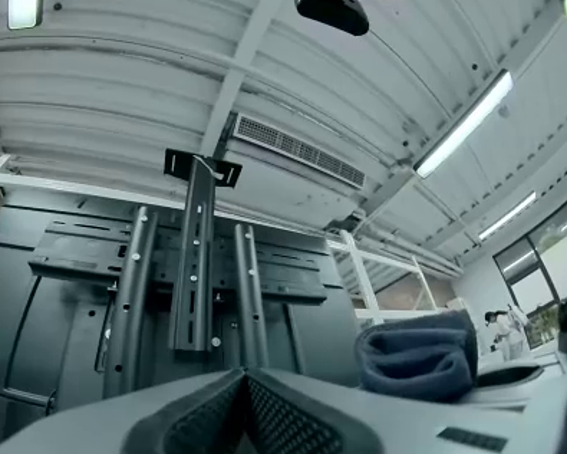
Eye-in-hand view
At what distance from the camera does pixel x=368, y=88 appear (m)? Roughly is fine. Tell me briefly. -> Roughly 1.6 meters from the viewpoint.
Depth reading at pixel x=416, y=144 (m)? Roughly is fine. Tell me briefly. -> 2.1 meters, roughly.
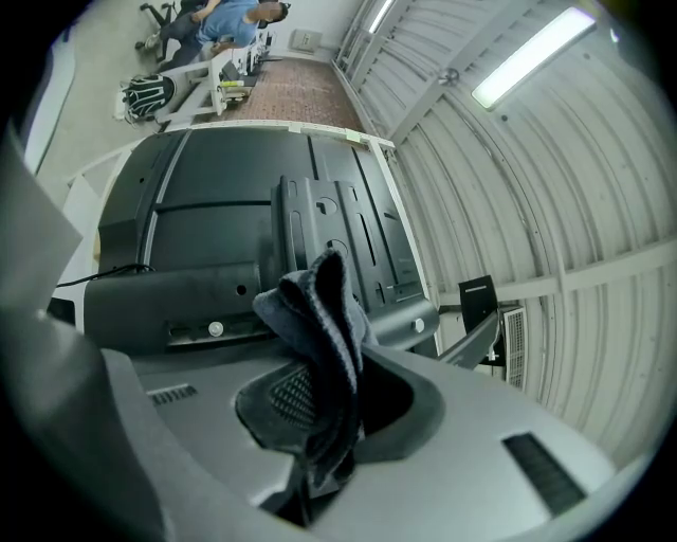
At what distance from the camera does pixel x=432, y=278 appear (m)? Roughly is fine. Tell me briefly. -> Roughly 1.5 meters from the viewpoint.
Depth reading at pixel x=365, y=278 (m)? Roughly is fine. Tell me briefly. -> 0.2 meters, roughly.
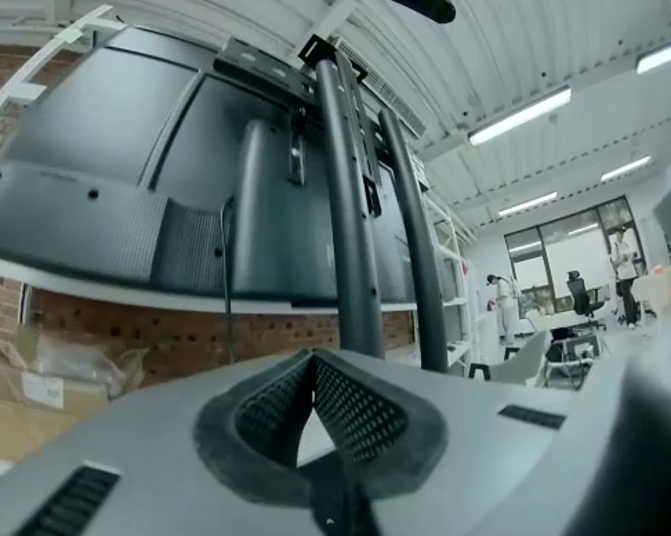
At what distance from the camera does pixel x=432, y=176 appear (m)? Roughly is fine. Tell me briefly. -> Roughly 2.9 meters from the viewpoint.
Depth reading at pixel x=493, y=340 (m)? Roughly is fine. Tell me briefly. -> 3.6 meters, roughly.
